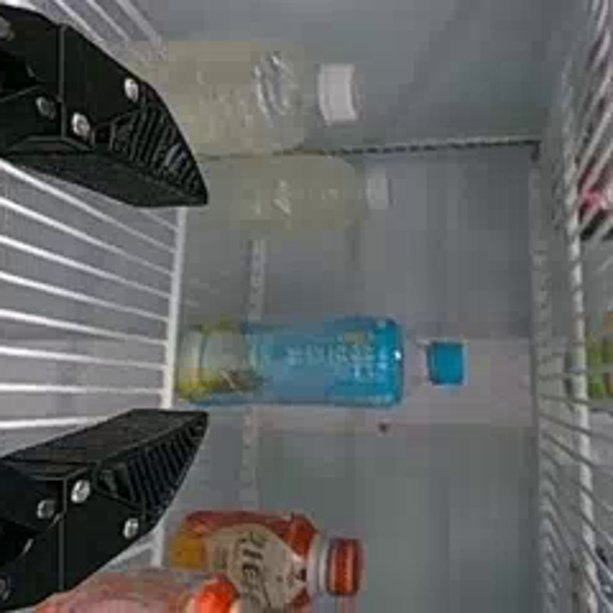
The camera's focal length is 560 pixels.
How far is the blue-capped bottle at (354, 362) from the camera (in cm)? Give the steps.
Actual size ~ 20.3 cm
Opposite edges: (180, 362), (463, 362)
Size in the image = 463 - 180 = 283 px
Depth = focal length * actual size / size in the image = 560 * 20.3 / 283 = 40.2 cm
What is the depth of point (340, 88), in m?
0.297
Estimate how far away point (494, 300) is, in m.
0.548
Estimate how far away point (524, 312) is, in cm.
54.1
